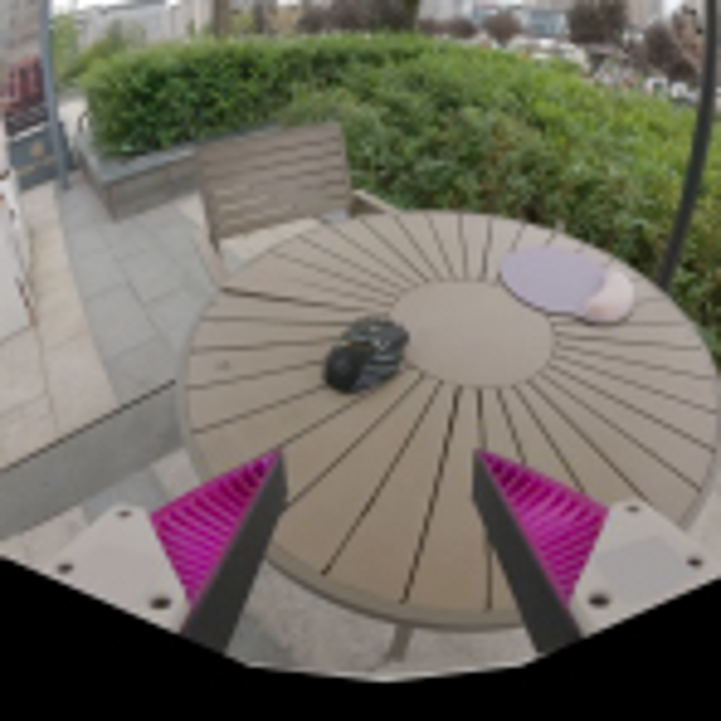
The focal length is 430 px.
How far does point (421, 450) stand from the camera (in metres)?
0.45

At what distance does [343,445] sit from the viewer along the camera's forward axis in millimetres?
453

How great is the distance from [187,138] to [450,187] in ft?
7.44

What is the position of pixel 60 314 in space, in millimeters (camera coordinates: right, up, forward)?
(-1632, 178, 1879)

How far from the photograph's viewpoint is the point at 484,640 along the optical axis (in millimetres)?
988

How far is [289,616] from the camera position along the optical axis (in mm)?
1026

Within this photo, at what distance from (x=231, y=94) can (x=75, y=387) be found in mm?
2769

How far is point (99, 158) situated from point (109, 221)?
858mm

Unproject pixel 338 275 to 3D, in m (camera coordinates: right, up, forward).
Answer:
(-0.037, 0.141, 0.699)

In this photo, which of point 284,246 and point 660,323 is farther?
point 284,246

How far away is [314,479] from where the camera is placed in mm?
420

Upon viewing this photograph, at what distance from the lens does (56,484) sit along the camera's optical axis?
1.22 m

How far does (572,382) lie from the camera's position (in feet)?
1.66

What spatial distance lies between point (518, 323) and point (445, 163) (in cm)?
200.0

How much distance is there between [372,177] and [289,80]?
5.292 feet

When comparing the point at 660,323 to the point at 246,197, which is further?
the point at 246,197

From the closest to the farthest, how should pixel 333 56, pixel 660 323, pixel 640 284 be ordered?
pixel 660 323 → pixel 640 284 → pixel 333 56

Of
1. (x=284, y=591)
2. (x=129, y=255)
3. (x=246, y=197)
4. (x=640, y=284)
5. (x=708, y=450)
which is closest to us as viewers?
(x=708, y=450)

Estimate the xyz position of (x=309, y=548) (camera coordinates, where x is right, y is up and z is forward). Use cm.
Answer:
(-4.8, -17.3, 36.2)

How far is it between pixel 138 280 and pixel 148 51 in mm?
1991

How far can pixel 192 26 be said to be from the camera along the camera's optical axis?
3.75 m

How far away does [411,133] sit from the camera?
8.363ft

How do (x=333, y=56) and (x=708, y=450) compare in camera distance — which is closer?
(x=708, y=450)
